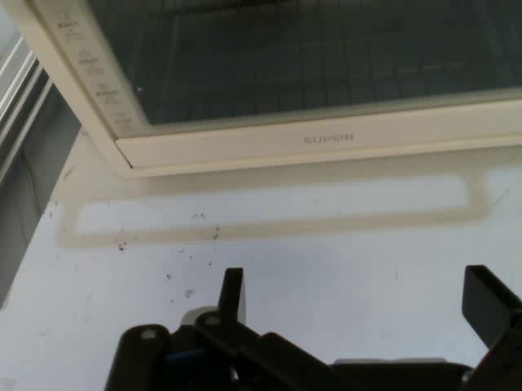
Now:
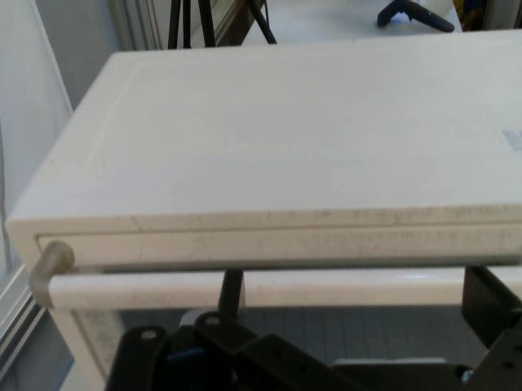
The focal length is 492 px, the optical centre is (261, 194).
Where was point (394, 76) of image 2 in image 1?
out of view
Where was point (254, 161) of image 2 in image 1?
out of view
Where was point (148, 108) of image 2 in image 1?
out of view
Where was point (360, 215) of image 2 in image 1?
out of view
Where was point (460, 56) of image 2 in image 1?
out of view
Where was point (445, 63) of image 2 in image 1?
out of view
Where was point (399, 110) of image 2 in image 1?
out of view
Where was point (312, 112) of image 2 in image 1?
out of view
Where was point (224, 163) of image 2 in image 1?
out of view
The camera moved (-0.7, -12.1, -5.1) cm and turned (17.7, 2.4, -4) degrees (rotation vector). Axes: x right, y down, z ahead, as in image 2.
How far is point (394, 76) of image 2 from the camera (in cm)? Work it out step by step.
Match in image 1: out of view, so can't triangulate
Estimated depth ≈ 48.8 cm
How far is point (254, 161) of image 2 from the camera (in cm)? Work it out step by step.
Match in image 1: out of view, so can't triangulate
Estimated depth ≈ 38.9 cm
